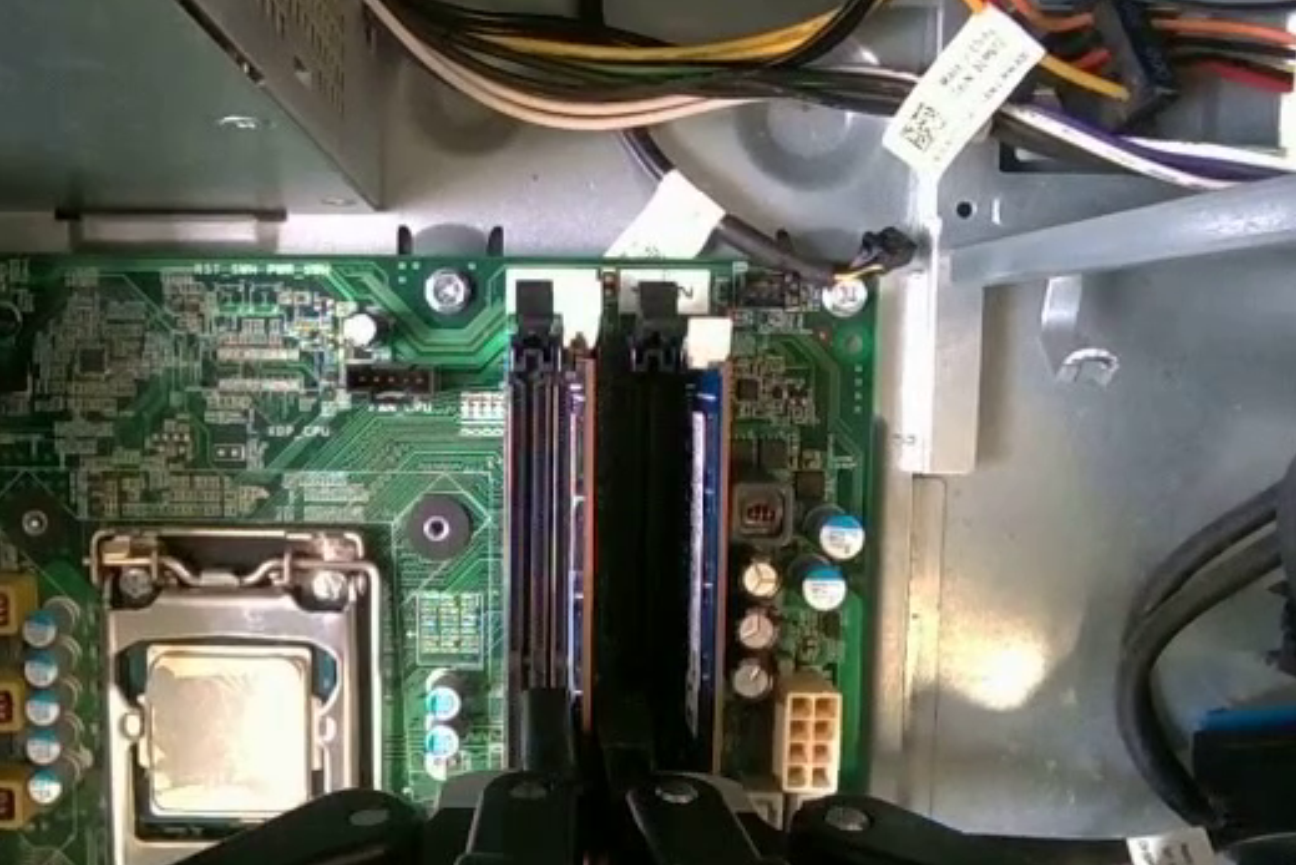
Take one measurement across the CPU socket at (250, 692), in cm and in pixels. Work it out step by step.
True span ≈ 4.9 cm
Endpoints: (109, 704), (377, 683)
Span in pixels = √((377 - 109)² + (704 - 683)²) = 269 px
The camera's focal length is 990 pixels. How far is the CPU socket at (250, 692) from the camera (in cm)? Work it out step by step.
Distance = focal length · true span / span in pixels = 990 · 4.9 / 269 = 18.0 cm
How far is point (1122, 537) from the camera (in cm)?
20.0
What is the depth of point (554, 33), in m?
0.17
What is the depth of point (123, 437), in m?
0.18
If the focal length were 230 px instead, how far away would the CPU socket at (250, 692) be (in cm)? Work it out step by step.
Distance = focal length · true span / span in pixels = 230 · 4.9 / 269 = 4.2 cm
